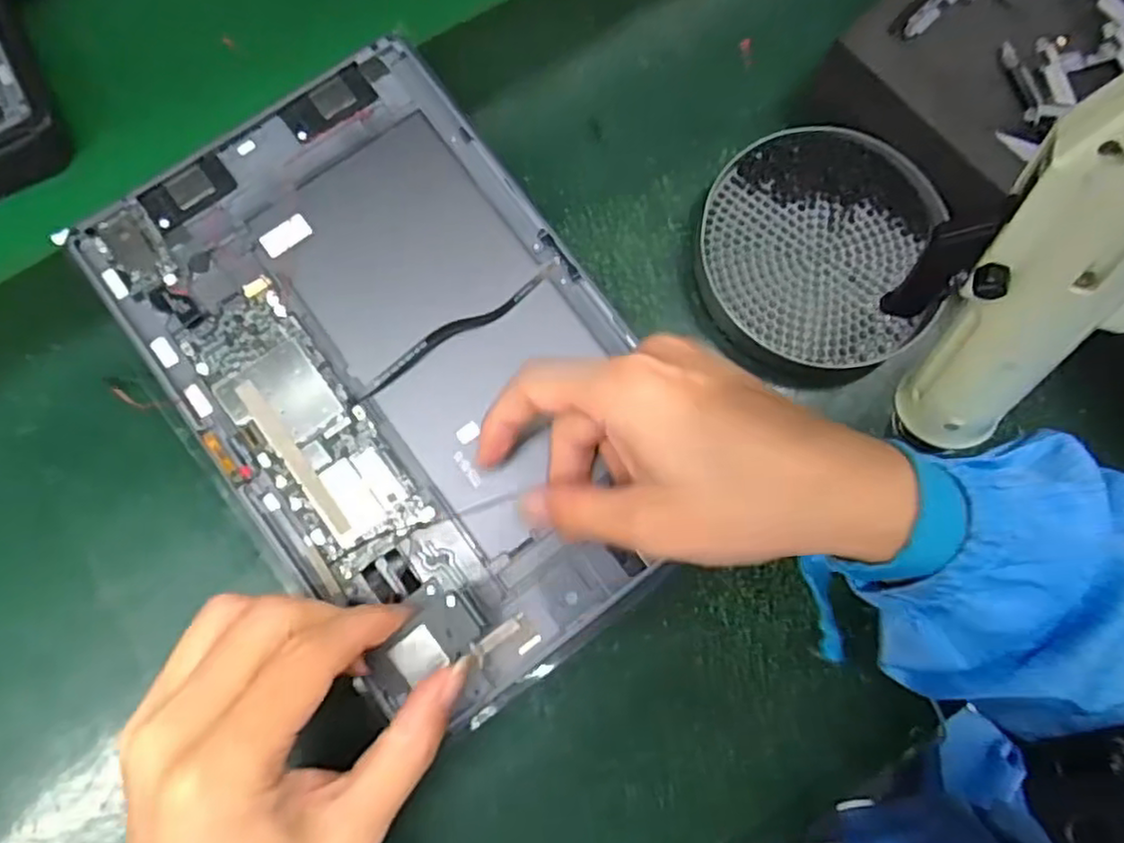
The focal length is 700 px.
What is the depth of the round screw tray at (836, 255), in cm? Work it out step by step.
Endpoints: (821, 125), (821, 387)
Actual size ≈ 11.9 cm
Size in pixels = 387 − 125 = 262 px
Depth = focal length × actual size / size in pixels = 700 × 11.9 / 262 = 31.8 cm
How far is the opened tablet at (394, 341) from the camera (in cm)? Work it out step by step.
Endpoints: (234, 129), (576, 653)
Actual size ≈ 26.0 cm
Size in pixels = √((576 − 234)² + (653 − 129)²) = 626 px
Depth = focal length × actual size / size in pixels = 700 × 26.0 / 626 = 29.1 cm
